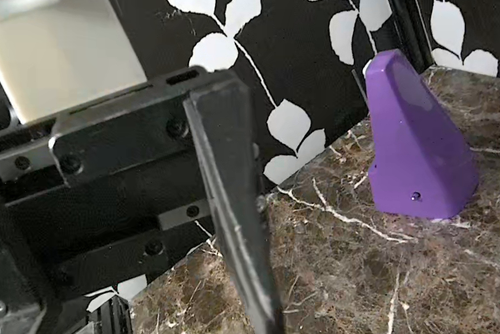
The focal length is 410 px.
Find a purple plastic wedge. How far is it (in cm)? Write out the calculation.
Pixel: (423, 175)
Opposite edges: (420, 77), (425, 217)
Size in the image = √((425 − 420)² + (217 − 77)²) = 140 px
Physical size ≈ 16.5 cm
Distance from the camera = focal length × physical size ÷ size in the image = 410 × 16.5 ÷ 140 = 48.3 cm
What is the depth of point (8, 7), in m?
0.12
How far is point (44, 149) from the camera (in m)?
0.14
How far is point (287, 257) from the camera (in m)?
0.64
